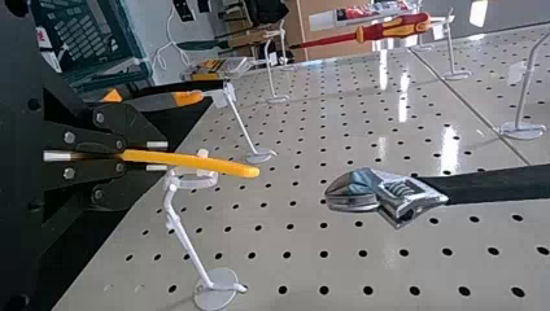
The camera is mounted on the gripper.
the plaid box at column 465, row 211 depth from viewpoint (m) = Not visible.
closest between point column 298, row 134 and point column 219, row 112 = point column 298, row 134
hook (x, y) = column 188, row 249
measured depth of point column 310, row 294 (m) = 0.194
